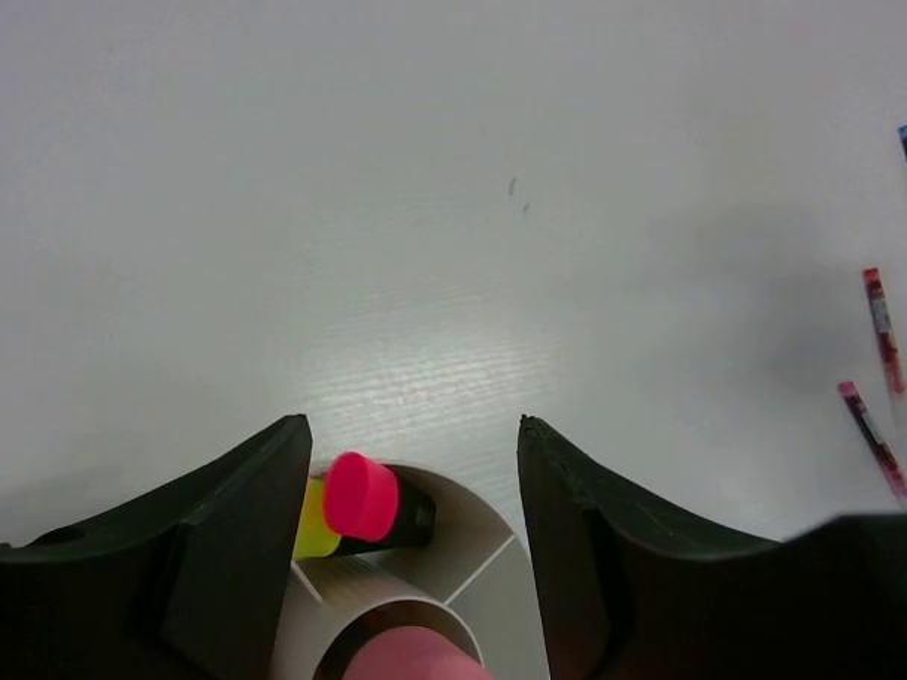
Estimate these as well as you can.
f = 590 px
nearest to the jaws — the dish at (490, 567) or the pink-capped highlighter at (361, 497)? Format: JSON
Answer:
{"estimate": "pink-capped highlighter"}
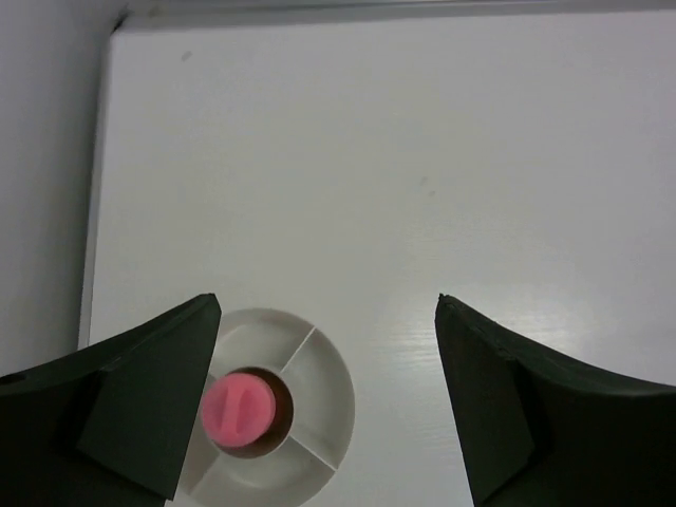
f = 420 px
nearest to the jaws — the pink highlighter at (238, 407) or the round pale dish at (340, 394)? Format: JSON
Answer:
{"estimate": "pink highlighter"}
